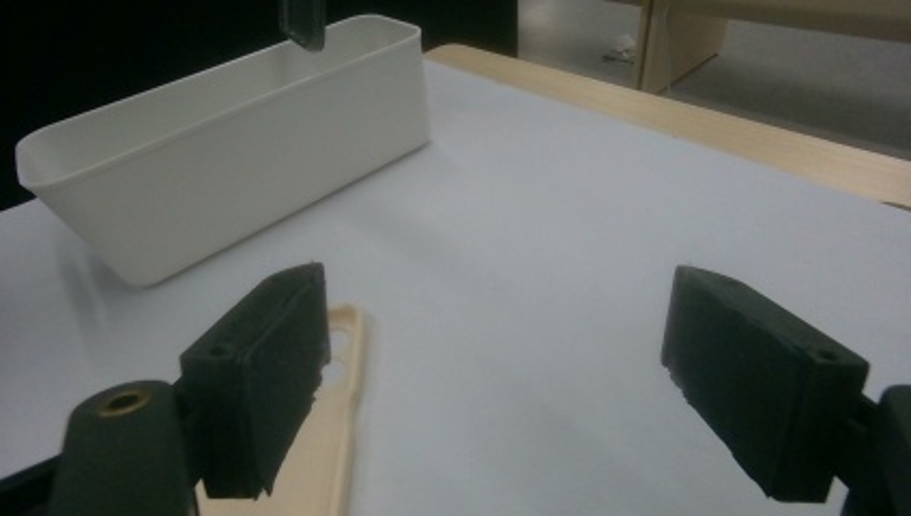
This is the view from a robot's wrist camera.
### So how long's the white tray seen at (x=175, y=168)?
About 26.0 cm

